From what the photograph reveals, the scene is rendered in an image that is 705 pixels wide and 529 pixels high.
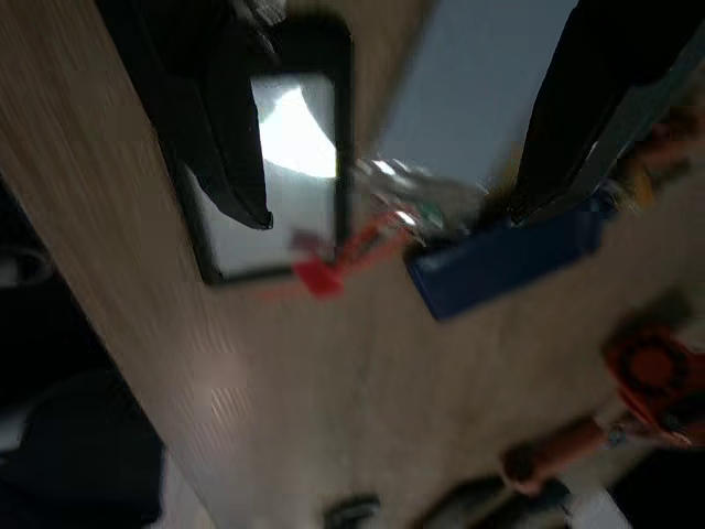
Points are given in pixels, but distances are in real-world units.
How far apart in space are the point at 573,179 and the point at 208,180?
0.068m

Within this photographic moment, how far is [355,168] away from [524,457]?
523mm

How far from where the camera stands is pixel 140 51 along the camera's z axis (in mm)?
64

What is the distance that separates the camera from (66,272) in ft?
0.611

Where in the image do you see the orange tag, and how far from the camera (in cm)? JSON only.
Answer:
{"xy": [320, 277], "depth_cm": 23.2}

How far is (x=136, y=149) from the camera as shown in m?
0.157

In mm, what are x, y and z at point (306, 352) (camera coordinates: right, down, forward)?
(-32, 51, 281)

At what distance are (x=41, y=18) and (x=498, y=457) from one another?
587mm

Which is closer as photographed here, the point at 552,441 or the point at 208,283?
the point at 208,283

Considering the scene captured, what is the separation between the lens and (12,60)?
0.414 ft

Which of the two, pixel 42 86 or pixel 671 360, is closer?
pixel 42 86

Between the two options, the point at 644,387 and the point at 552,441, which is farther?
the point at 552,441

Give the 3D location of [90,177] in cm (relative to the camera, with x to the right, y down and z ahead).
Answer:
(-9.9, -3.5, 15.9)

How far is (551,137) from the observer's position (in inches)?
3.37

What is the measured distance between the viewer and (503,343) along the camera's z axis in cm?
35.7

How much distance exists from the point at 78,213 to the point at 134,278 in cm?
4.1

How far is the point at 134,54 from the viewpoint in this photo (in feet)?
0.211

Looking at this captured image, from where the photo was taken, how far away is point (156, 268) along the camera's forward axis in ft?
0.654
